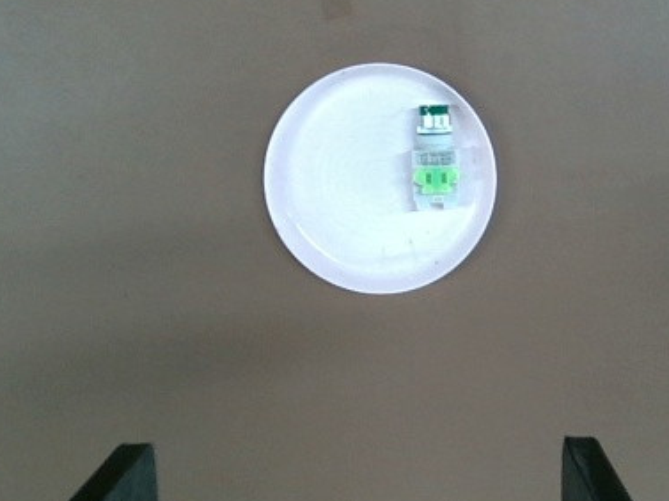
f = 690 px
Suppose you drive the end effector forward by 0.2 m. Would you still come up short of the small white-and-green component at <437, 153>? Return a boolean.
=> True
Teleop question: on the wrist feed, do I drive up or down to aim at the small white-and-green component at <437, 153>?
=> Looks like up.
The small white-and-green component at <437, 153> left of the gripper? Return a boolean.
=> False
